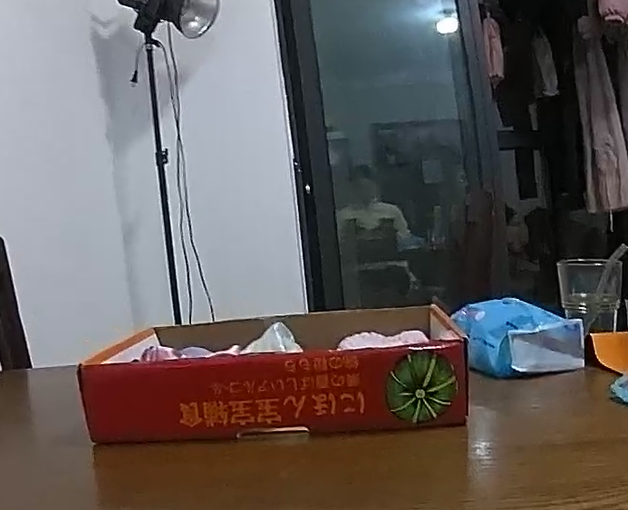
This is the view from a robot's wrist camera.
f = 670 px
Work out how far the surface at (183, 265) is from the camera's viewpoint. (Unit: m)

2.178 m

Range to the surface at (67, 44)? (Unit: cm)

192.3 cm

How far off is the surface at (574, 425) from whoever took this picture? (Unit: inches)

19.8 in

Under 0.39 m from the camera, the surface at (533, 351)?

Nope

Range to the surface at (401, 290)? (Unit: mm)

2359 mm

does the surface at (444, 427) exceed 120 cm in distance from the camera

Nope

